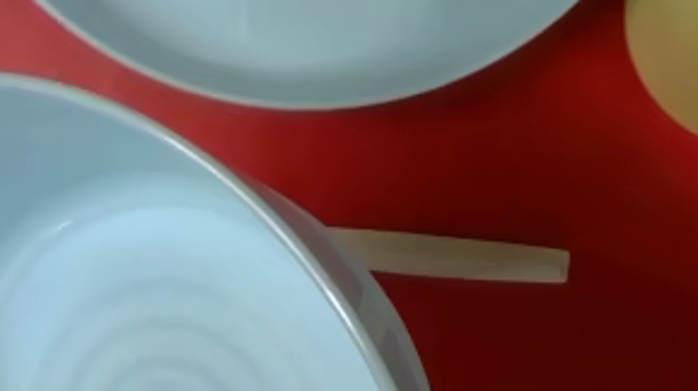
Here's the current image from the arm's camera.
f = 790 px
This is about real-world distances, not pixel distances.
[INFO] Euclidean the spot at pixel (163, 47)–the spot at pixel (266, 54): 26mm
[INFO] depth at the spot at pixel (513, 346): 212mm
[INFO] spatial distance the spot at pixel (513, 346) to the spot at pixel (228, 63): 107mm
[INFO] the spot at pixel (228, 63) depth estimate: 205mm
[INFO] the spot at pixel (392, 126) range from camera: 210mm
